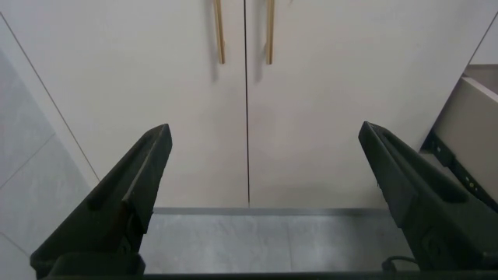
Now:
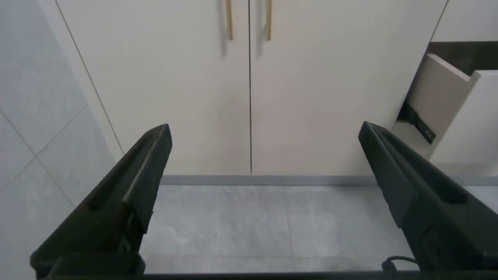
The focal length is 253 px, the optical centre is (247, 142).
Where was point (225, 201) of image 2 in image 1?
[219, 234]
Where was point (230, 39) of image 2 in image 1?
[222, 62]
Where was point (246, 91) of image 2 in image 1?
[242, 119]
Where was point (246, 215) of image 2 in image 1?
[243, 251]
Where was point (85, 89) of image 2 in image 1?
[50, 117]
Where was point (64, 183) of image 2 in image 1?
[19, 237]
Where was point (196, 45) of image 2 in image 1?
[180, 68]
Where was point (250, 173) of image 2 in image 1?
[248, 206]
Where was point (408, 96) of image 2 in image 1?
[437, 126]
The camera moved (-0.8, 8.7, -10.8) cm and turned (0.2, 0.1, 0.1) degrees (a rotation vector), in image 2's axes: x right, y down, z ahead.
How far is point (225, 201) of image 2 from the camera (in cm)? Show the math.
Same point in image 1: (219, 234)
Lens distortion: small
Without the rotation = (219, 234) rotated by (-0.2, -0.1, -0.1) degrees = (219, 235)
Shift in y = 235 − 201 = 34 px
Pixels from centre = 235 − 142 = 93 px
Depth = (focal length × move down − pixels from centre × move ahead) / shift = (253 × 8.7 − 93 × (-10.8)) / 34 = (2201.1 − (-1004.4)) / 34 = 3205.5 / 34 = 94.3 cm
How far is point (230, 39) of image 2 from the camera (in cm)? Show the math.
Same point in image 1: (222, 62)
Lens distortion: small
Without the rotation = (222, 62) rotated by (-0.2, -0.1, -0.1) degrees = (221, 63)
Shift in y = 63 − 39 = 24 px
Pixels from centre = 63 − 142 = -79 px
Depth = (focal length × move down − pixels from centre × move ahead) / shift = (253 × 8.7 − (-79) × (-10.8)) / 24 = (2201.1 − 853.2) / 24 = 1347.9 / 24 = 56.2 cm
